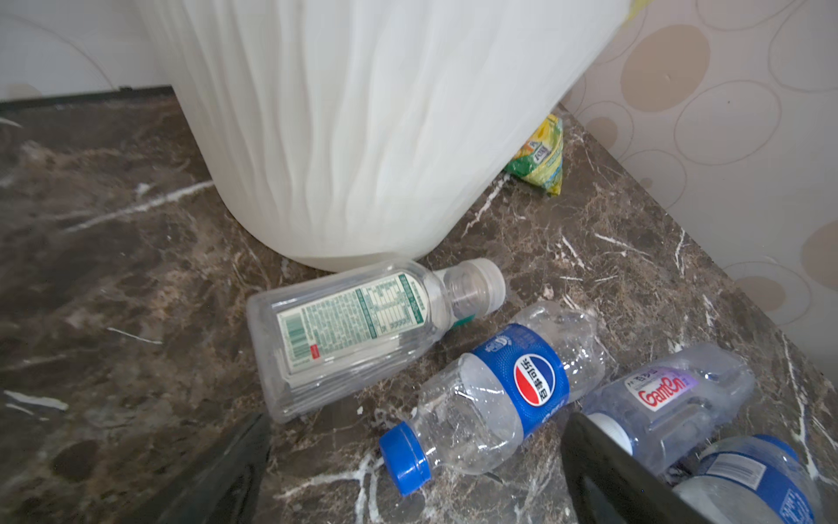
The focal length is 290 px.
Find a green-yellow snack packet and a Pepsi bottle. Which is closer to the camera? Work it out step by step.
Green-yellow snack packet: at (534, 164), depth ≈ 33.2 cm
Pepsi bottle: at (487, 401), depth ≈ 16.3 cm
Comparison: 16.3 < 33.2
Closer: Pepsi bottle
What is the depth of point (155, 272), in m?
0.183
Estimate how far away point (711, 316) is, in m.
0.354
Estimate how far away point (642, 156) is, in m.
0.495
